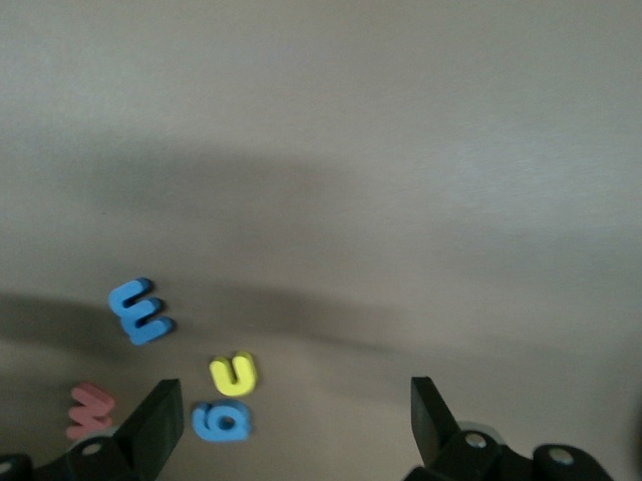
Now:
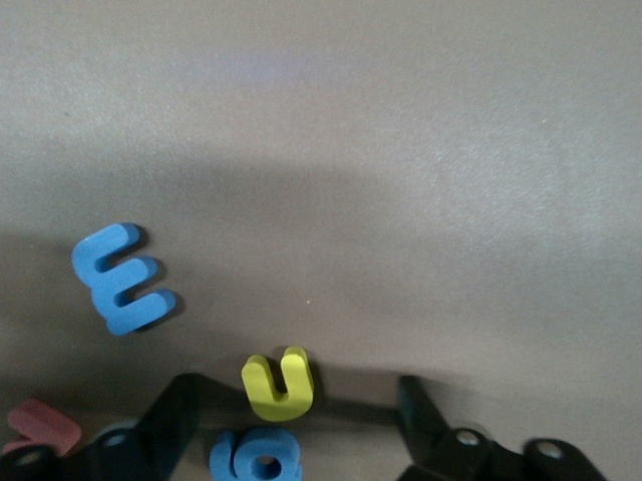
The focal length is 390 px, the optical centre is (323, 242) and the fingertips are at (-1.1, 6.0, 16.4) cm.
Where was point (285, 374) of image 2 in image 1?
[236, 368]
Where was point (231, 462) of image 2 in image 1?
[205, 420]
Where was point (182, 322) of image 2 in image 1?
[175, 336]
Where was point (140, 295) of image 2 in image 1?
[149, 320]
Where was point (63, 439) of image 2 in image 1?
[105, 405]
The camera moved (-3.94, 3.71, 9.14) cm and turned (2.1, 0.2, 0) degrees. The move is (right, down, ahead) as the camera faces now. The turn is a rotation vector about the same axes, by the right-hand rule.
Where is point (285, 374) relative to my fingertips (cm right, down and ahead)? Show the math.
Same point in image 1: (236, 368)
Lens distortion: small
Corrected for the turn = (236, 368) rotated by (-2.1, -0.2, 0) degrees = (233, 384)
Disparity in x = 233 - 285 = -52 px
Pixels from centre = 233 - 323 = -90 px
Depth = (focal length * move right - pixels from centre * move ahead) / disparity = (390 * (-3.94) - (-90) * 9.14) / (-52) = (-1536.6 - (-822.6)) / (-52) = -714 / (-52) = 13.7 cm
Right of the camera = (x - centre x) * depth / focal length = (285 - 323) * 13.7 / 390 = -1.3 cm
Down from the camera = (y - centre y) * depth / focal length = (374 - 242) * 13.7 / 390 = 4.6 cm
Offset = (right, down, depth) - fingertips = (-1.3, 4.6, 13.7) - (-1.1, 6.0, 16.4) = (-0.2, -1.4, -2.7) cm
Between the fingers? maybe
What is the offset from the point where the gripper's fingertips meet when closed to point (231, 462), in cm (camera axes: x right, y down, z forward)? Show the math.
Same point in image 1: (205, 420)
Lens distortion: small
Corrected for the turn = (205, 420) rotated by (-2.1, -0.2, 0) degrees = (201, 438)
Disparity in x = 201 - 231 = -30 px
Pixels from centre = 201 - 323 = -122 px
Depth = (focal length * move right - pixels from centre * move ahead) / disparity = (390 * (-3.94) - (-122) * 9.14) / (-30) = (-1536.6 - (-1115.08)) / (-30) = -421.52 / (-30) = 14.1 cm
Right of the camera = (x - centre x) * depth / focal length = (231 - 323) * 14.1 / 390 = -3.3 cm
Down from the camera = (y - centre y) * depth / focal length = (462 - 242) * 14.1 / 390 = 8.0 cm
Offset = (right, down, depth) - fingertips = (-3.3, 8.0, 14.1) - (-1.1, 6.0, 16.4) = (-2.2, 2.0, -2.3) cm
Between the fingers? maybe
